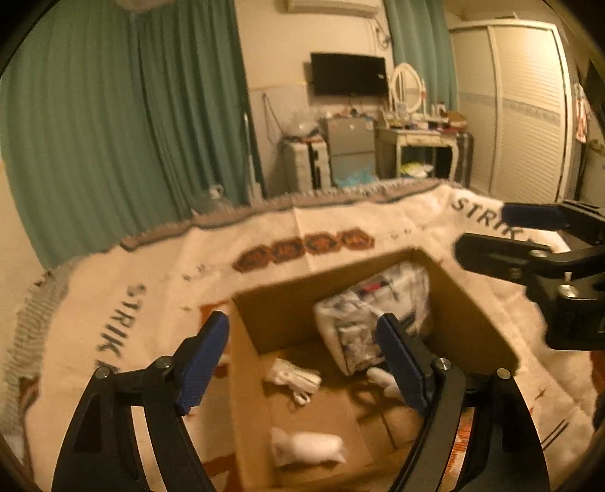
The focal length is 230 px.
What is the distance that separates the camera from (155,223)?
1542 millimetres

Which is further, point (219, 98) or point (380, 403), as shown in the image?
point (219, 98)

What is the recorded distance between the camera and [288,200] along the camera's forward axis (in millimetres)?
565

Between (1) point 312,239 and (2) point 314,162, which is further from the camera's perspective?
(2) point 314,162

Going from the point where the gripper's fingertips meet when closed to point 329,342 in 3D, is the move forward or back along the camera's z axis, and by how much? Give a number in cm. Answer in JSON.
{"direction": "forward", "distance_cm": 9.4}

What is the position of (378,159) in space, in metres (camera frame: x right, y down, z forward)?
(0.749, -0.901, 1.997)

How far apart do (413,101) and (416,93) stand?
10.6 centimetres

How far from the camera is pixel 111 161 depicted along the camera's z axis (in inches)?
39.11

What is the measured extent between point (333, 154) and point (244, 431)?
5.895 feet

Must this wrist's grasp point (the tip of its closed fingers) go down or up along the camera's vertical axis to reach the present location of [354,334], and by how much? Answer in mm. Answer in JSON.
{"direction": "down", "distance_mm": 42}

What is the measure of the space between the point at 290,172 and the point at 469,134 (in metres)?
1.859

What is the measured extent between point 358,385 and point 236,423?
0.505 ft

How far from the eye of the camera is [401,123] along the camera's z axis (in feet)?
5.490

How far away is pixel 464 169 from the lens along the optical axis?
1.826 meters

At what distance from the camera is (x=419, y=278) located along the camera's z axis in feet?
0.738

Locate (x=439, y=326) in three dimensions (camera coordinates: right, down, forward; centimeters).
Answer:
(15.7, 8.0, 21.7)

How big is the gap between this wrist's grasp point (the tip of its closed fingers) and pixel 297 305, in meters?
0.113

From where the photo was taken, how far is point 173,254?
45.1 cm

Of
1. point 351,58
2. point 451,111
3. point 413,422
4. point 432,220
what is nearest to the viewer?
point 413,422

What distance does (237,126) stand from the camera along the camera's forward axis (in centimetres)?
178.8

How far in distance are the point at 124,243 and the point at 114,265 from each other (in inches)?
4.13

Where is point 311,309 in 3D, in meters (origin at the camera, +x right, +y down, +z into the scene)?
(0.013, 0.060, 0.250)

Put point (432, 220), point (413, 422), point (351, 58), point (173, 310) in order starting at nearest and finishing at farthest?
point (413, 422)
point (173, 310)
point (432, 220)
point (351, 58)

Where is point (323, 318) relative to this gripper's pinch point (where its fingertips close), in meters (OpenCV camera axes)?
(0.024, 0.029, 0.094)

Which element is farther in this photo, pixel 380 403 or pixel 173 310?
pixel 173 310

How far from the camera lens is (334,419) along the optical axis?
0.638 ft

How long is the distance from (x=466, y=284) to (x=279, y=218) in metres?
0.388
